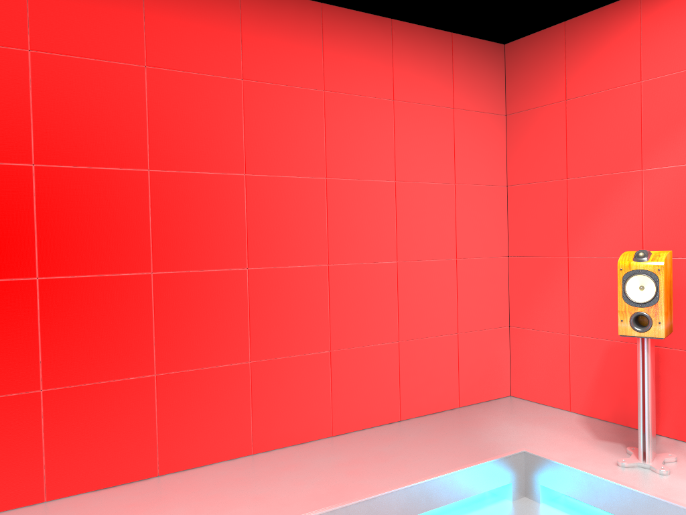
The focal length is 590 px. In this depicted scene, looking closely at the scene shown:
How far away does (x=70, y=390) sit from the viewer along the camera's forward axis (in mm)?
2701

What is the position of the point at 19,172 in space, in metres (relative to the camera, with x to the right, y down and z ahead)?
(-1.41, -0.37, 2.59)

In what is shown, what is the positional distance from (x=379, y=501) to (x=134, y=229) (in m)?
1.70

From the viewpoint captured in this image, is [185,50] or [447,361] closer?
[185,50]

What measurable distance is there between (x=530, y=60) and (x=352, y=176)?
1.56 m

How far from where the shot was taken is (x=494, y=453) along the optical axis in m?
3.12

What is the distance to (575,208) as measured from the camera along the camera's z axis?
12.3ft

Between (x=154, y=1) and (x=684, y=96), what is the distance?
278cm

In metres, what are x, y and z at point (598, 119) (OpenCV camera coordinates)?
(1.55, -0.84, 3.60)

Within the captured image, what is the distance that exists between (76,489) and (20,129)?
1636 millimetres

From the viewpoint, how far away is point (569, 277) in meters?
3.81

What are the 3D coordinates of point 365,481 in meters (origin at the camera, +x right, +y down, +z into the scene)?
(0.11, 1.05, 2.80)

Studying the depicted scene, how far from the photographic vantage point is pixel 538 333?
4028 millimetres

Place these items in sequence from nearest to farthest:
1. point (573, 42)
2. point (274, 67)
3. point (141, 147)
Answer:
point (141, 147) → point (274, 67) → point (573, 42)

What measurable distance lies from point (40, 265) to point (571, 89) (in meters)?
3.19

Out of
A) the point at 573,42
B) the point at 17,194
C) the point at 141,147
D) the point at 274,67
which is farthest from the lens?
the point at 573,42

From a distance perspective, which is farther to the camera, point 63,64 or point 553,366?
point 553,366

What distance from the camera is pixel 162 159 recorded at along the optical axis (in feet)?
9.57

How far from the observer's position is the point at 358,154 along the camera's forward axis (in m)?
3.54

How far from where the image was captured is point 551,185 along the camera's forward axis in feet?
12.8

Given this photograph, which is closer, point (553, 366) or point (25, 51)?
point (25, 51)

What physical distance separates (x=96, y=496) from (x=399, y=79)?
9.27 feet

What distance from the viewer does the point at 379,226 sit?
3.63m
